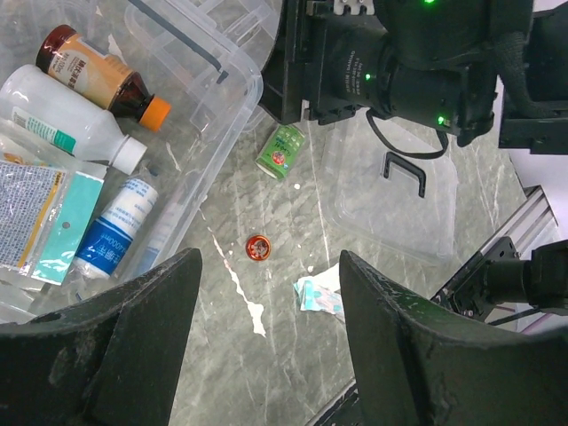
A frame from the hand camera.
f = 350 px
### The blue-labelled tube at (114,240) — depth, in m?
0.27 m

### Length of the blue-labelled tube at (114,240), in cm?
8 cm

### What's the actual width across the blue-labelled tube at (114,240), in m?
0.03 m

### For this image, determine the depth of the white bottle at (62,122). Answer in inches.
10 in

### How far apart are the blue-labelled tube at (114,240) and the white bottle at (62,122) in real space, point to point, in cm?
9 cm

